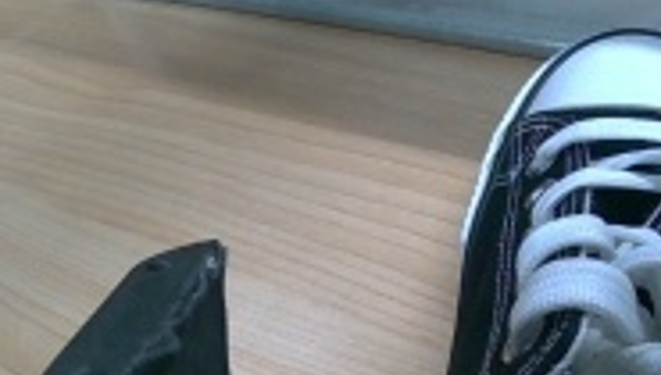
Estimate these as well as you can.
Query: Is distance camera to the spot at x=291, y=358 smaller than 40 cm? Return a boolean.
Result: true
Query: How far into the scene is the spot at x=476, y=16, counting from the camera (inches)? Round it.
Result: about 13 in
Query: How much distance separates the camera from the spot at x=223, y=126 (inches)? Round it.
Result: about 13 in
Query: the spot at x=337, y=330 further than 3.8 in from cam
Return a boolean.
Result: true
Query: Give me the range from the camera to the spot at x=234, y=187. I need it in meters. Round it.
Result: about 0.30 m
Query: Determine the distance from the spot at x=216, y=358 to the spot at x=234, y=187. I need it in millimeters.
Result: about 215 mm
